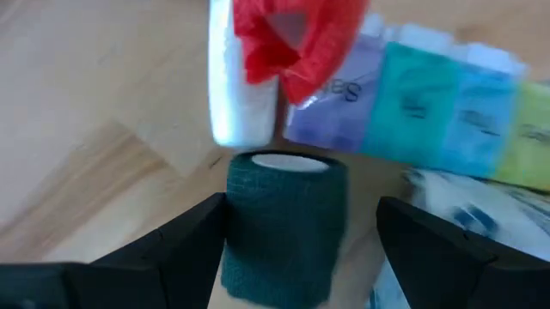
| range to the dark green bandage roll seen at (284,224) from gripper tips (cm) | 1.7 |
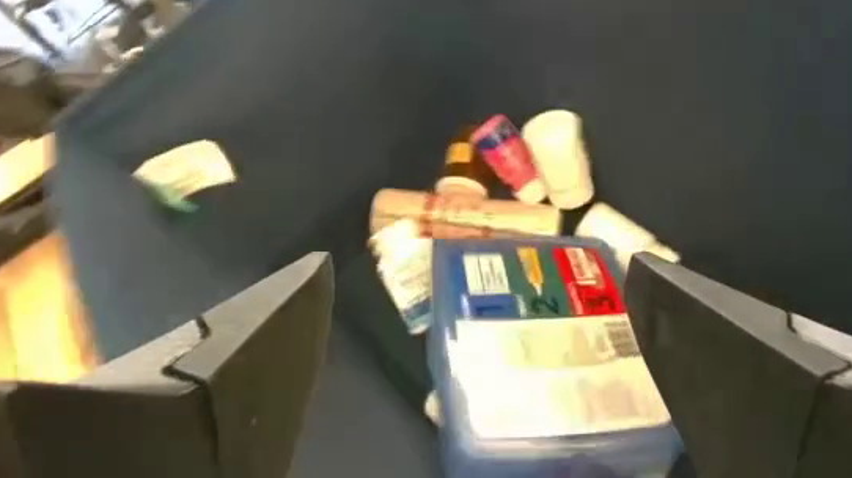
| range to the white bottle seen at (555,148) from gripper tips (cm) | 26.8 |
